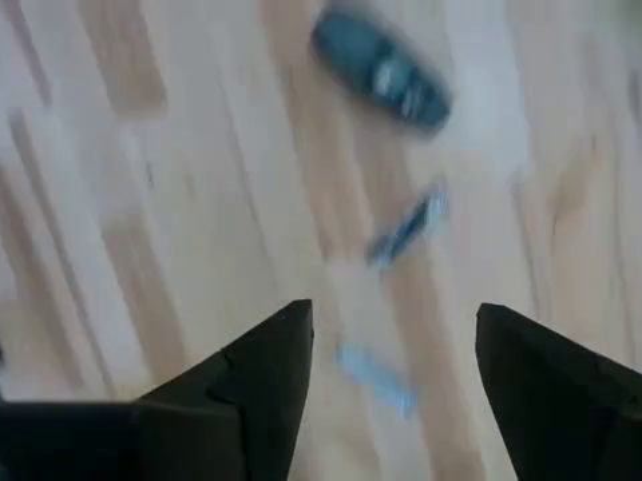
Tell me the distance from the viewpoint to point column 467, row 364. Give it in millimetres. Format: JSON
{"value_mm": 347}
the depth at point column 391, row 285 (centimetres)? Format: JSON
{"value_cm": 34.7}
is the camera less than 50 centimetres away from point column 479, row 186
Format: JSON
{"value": true}
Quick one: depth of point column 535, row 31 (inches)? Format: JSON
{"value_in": 11.9}
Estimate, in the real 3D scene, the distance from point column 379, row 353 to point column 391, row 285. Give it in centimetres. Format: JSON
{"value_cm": 5.9}
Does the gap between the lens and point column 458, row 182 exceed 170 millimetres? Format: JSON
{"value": true}
